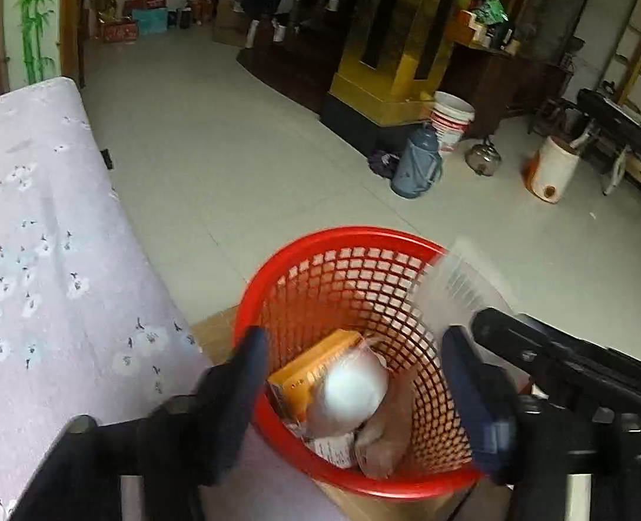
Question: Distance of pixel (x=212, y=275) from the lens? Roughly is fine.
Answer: Approx. 1.2 m.

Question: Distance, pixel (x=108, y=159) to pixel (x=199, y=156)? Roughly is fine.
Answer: Approx. 0.5 m.

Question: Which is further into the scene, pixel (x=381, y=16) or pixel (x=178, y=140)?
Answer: Pixel (x=178, y=140).

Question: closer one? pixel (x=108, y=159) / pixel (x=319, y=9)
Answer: Pixel (x=108, y=159).

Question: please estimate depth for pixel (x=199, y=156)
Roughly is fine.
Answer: Approx. 1.7 m.

